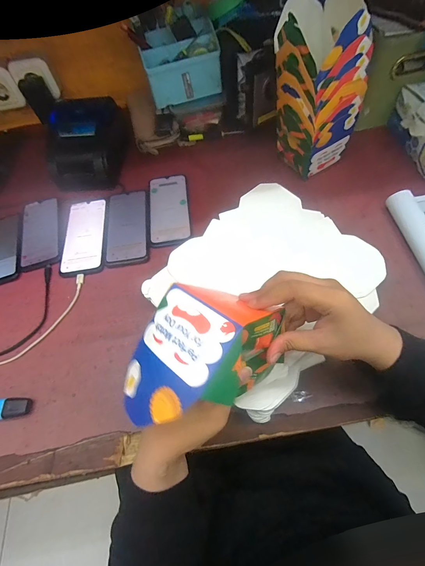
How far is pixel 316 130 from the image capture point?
0.449 m

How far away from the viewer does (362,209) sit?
509 millimetres

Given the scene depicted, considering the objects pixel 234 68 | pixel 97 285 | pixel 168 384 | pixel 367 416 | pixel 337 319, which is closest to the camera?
pixel 168 384

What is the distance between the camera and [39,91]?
603 millimetres

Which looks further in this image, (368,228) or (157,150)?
(157,150)

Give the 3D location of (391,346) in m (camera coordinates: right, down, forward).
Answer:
(0.176, 0.062, 0.276)

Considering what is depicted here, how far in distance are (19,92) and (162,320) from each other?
2.227 ft

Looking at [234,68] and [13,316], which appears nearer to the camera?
[13,316]

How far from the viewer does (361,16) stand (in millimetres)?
345

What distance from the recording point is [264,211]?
0.469 metres

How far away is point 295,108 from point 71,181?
1.425 ft

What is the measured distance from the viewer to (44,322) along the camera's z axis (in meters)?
0.455

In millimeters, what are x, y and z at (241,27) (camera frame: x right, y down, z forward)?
(52, -455, 499)

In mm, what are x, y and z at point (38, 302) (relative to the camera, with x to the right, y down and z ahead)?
(-292, 32, 470)

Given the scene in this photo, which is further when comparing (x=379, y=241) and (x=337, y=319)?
(x=379, y=241)

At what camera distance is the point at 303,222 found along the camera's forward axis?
451 millimetres

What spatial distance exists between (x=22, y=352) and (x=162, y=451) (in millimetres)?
312

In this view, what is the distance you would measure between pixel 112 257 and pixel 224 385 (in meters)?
0.355

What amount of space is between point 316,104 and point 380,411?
0.431 metres

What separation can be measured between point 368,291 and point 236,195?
29.9 cm

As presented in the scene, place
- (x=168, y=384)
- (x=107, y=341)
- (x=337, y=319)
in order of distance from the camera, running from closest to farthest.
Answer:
1. (x=168, y=384)
2. (x=337, y=319)
3. (x=107, y=341)

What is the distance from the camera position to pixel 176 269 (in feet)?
1.436

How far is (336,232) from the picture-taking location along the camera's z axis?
1.413ft
